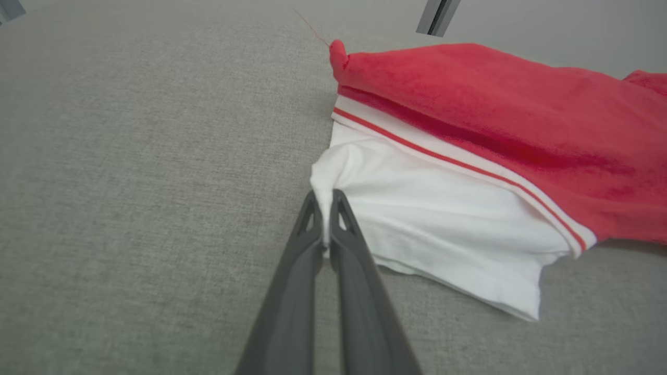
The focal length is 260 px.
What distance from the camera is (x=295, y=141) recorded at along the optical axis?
6.59 inches

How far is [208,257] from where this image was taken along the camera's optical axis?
0.392ft

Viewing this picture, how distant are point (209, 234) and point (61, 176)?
0.09 m

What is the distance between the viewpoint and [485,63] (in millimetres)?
188

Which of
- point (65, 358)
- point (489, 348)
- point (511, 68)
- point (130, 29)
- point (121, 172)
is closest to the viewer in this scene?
point (65, 358)

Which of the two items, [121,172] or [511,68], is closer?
[121,172]

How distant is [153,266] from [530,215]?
7.75 inches

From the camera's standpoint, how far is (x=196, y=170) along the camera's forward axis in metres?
0.14

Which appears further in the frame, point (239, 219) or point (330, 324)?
point (239, 219)

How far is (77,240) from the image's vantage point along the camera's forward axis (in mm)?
115

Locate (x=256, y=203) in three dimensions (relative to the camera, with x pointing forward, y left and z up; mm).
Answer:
(138, 41, -13)

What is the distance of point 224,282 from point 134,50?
0.733 ft

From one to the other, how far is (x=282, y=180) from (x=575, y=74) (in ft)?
0.81

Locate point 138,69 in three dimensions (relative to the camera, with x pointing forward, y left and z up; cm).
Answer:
(19.5, 15.3, 8.6)

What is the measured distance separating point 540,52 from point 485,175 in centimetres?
69.9

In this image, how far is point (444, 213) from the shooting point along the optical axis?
135 mm

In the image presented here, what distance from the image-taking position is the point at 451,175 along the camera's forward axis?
5.94 inches

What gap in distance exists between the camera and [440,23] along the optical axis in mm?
593

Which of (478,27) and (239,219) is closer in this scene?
(239,219)

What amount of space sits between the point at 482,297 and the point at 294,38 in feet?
0.88

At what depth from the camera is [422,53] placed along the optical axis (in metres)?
0.17

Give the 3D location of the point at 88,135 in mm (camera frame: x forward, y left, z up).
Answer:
(150, 149, 27)

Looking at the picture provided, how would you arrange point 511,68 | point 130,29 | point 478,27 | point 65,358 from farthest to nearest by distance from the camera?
1. point 478,27
2. point 130,29
3. point 511,68
4. point 65,358
